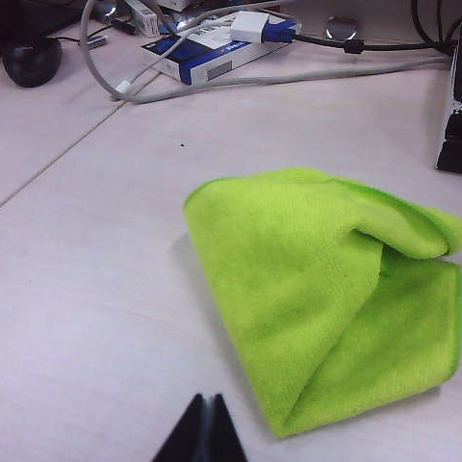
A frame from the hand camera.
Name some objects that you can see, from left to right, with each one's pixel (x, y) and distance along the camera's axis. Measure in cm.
1. black computer mouse: [34, 63]; 50.6 cm
2. blue and white box: [209, 53]; 51.4 cm
3. black cable: [350, 46]; 52.8 cm

